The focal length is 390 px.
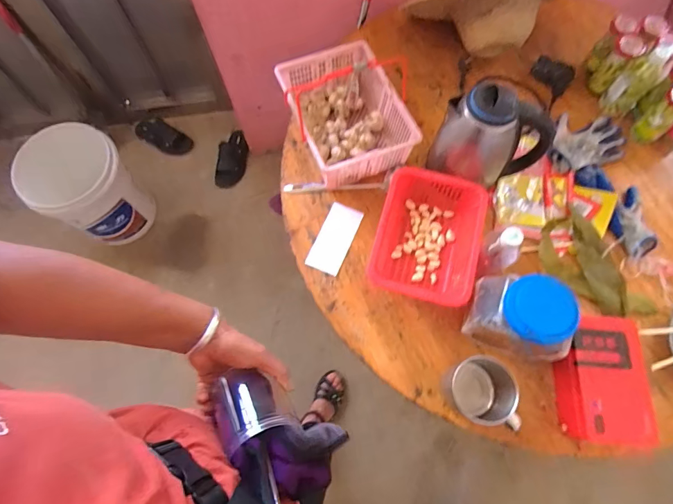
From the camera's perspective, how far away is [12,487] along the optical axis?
0.657ft

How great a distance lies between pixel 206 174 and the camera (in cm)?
159.8

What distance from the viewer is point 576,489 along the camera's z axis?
117.1 cm

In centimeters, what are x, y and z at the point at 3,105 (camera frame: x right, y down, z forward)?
(-129.4, -56.9, 150.5)

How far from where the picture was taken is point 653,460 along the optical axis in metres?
1.191

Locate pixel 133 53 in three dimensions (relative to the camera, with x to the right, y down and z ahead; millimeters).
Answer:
(-772, -754, 1475)

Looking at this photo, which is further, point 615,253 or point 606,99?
point 606,99

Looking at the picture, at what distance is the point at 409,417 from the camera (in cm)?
128.0

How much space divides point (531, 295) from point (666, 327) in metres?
0.325

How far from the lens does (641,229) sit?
77.6 cm

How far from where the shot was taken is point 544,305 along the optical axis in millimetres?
598

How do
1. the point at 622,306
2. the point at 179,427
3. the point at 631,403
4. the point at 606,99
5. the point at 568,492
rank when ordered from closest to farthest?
1. the point at 179,427
2. the point at 631,403
3. the point at 622,306
4. the point at 606,99
5. the point at 568,492

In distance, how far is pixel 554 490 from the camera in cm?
117.6

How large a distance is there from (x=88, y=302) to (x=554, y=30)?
1203 millimetres

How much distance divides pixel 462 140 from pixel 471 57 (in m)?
0.336

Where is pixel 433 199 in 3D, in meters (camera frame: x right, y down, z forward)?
(0.205, -0.111, 0.824)

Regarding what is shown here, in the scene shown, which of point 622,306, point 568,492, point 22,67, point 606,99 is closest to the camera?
point 622,306

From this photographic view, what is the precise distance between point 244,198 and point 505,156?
1.052 meters

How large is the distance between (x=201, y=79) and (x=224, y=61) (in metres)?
0.423

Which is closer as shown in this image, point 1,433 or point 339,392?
point 1,433

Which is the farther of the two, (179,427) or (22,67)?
(22,67)

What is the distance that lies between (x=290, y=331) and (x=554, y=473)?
968mm

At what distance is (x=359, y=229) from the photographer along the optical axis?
829mm
